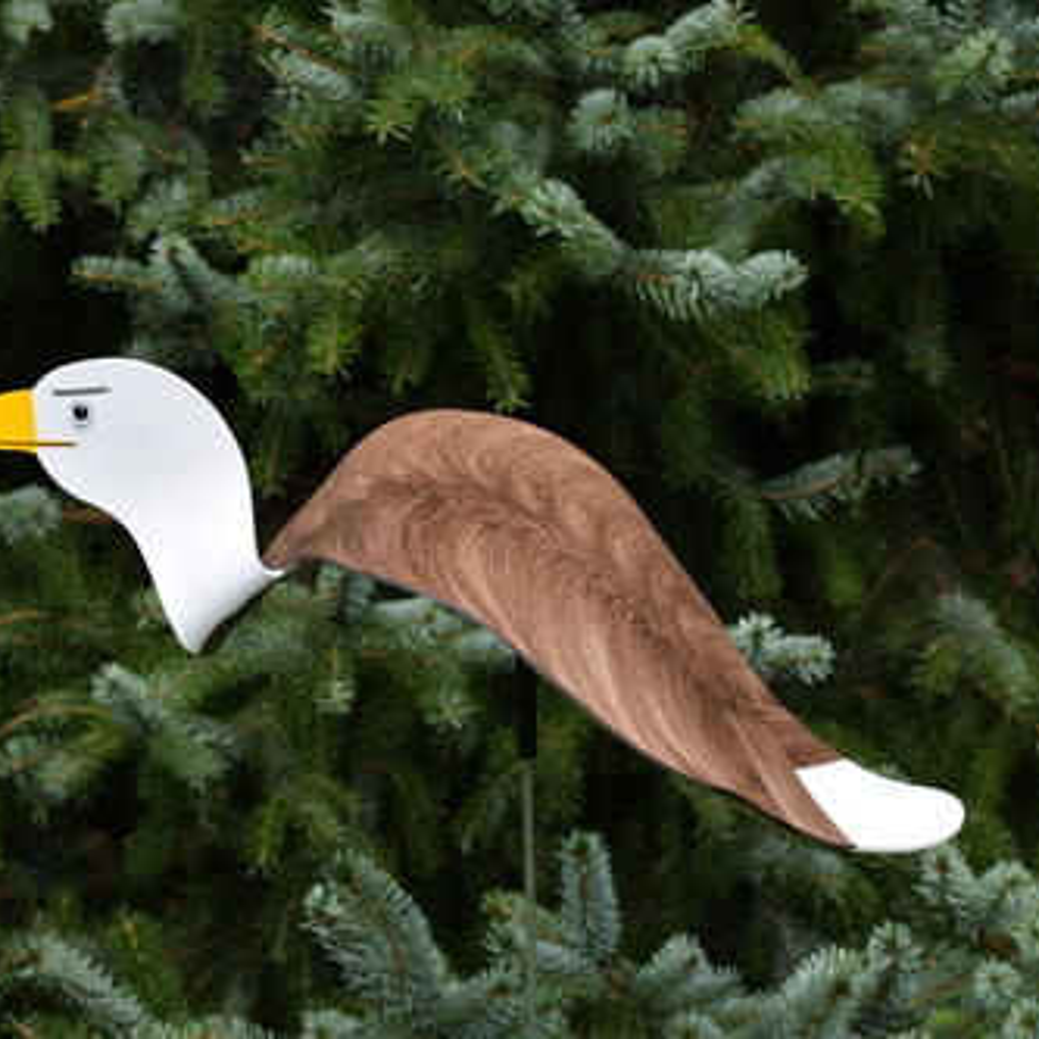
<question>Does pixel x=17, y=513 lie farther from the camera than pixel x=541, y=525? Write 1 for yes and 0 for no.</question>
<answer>1</answer>
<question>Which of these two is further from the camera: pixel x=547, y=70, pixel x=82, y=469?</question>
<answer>pixel x=547, y=70</answer>
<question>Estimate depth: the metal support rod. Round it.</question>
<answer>approximately 1.7 m</answer>
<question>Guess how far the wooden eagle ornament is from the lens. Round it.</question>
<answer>approximately 1.6 m</answer>
